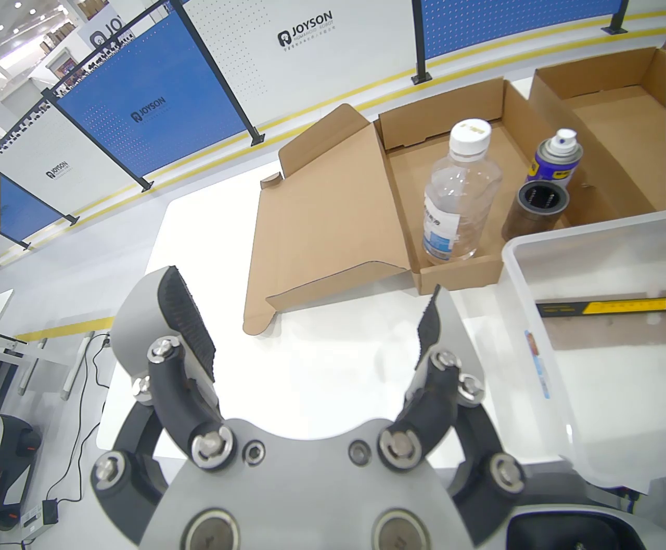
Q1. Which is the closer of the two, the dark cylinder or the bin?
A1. The bin

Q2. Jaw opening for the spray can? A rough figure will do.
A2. 0.05 m

